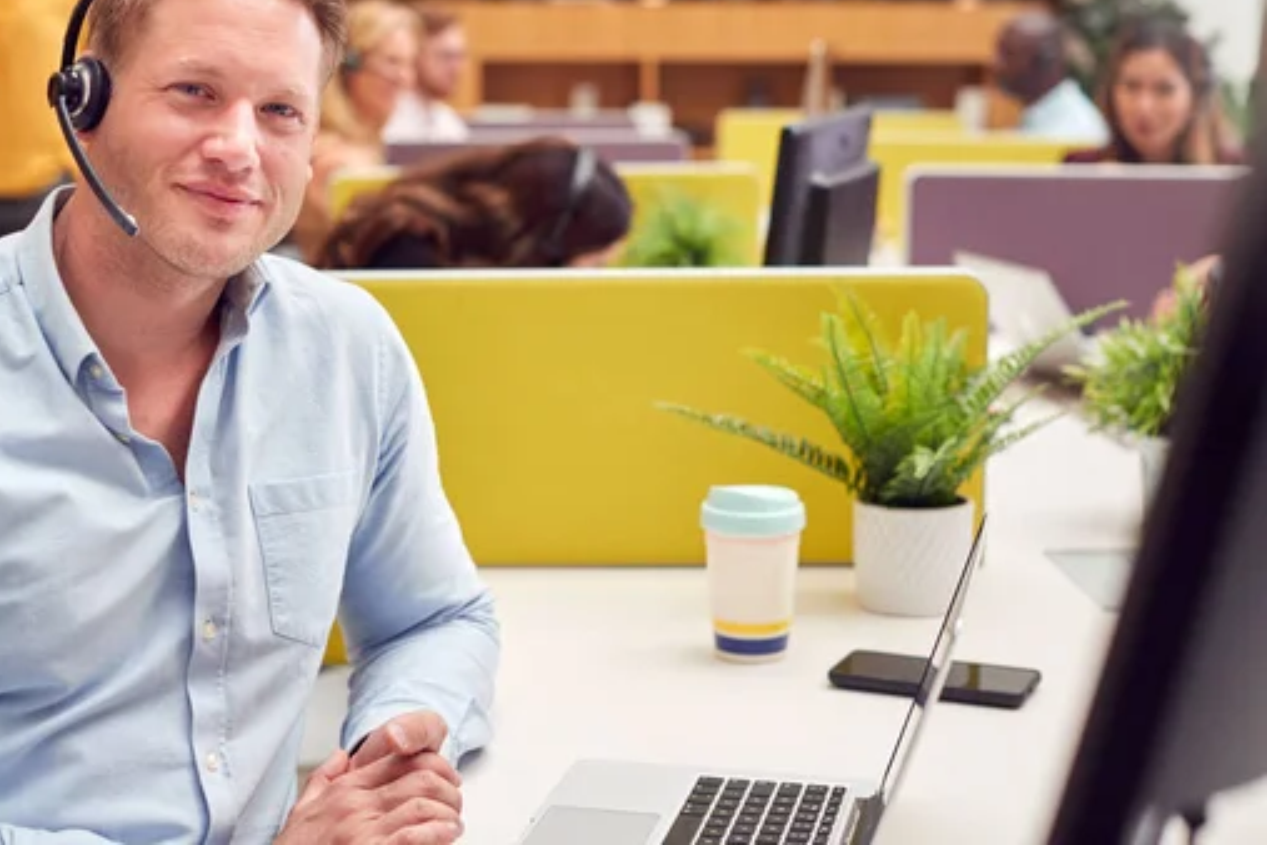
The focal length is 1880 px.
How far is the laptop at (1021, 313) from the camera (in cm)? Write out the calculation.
Endpoints: (988, 257), (1061, 374)
Real size: about 19.4 cm
Apparent size = sqrt((1061 - 988)^2 + (374 - 257)^2) = 138 px
Distance = focal length * real size / apparent size = 1880 * 19.4 / 138 = 264.3 cm
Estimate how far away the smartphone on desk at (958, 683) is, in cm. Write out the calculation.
Endpoints: (832, 667), (1035, 690)
Real size: about 16.5 cm
Apparent size = sqrt((1035 - 832)^2 + (690 - 667)^2) = 204 px
Distance = focal length * real size / apparent size = 1880 * 16.5 / 204 = 152.1 cm
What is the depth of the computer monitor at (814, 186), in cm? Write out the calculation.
Endpoints: (831, 113), (817, 265)
Real size: about 19.0 cm
Apparent size = sqrt((831 - 817)^2 + (265 - 113)^2) = 153 px
Distance = focal length * real size / apparent size = 1880 * 19.0 / 153 = 233.5 cm
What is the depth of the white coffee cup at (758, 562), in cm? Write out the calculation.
Endpoints: (752, 484), (752, 661)
Real size: about 14.9 cm
Apparent size = 661 - 484 = 177 px
Distance = focal length * real size / apparent size = 1880 * 14.9 / 177 = 158.3 cm
